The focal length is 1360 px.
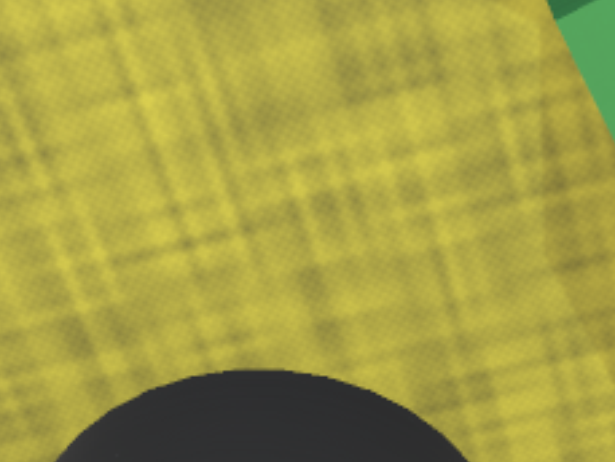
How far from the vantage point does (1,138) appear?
22.4 cm

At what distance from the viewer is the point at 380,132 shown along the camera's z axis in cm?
21.9

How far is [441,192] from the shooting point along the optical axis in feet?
0.730

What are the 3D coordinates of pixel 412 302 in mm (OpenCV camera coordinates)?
(18, 12, 230)

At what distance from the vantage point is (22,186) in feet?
0.744

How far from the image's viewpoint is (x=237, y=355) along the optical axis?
9.31 inches

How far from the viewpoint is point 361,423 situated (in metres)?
0.226

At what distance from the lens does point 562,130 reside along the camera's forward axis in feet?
0.712

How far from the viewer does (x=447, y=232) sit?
22.5 cm

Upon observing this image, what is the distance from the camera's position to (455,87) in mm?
215

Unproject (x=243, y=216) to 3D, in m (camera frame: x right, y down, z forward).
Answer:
(-0.010, -0.002, 0.226)

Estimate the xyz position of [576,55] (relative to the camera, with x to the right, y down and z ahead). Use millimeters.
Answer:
(37, -24, 186)
